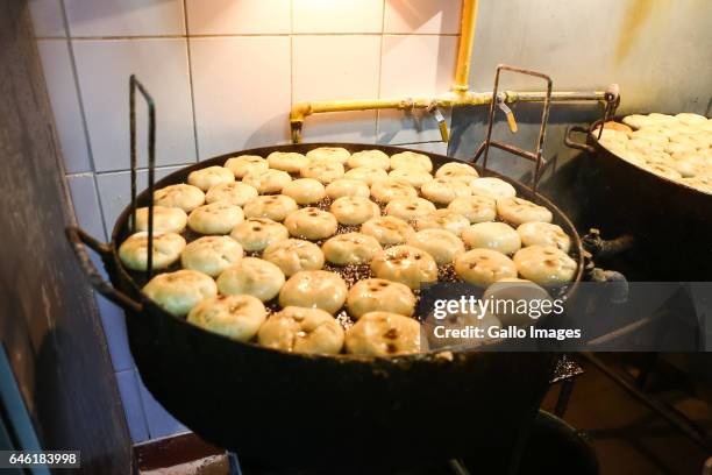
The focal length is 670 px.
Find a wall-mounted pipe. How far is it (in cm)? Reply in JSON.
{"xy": [427, 103], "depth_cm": 138.0}
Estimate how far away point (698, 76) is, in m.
1.775
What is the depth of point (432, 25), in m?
1.347
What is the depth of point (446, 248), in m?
0.979
